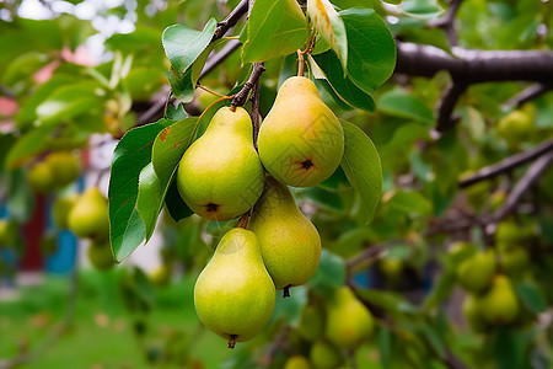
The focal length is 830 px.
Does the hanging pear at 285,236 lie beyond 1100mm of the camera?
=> No
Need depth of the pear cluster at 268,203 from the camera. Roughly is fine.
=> 631mm
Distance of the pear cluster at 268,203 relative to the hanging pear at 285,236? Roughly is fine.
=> 34mm
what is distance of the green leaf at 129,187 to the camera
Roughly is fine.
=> 631mm
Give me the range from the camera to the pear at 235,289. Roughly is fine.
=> 575mm
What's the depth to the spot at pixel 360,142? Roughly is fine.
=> 629mm
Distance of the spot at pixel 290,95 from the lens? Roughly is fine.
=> 601mm
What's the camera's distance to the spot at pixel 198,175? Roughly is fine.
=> 591mm
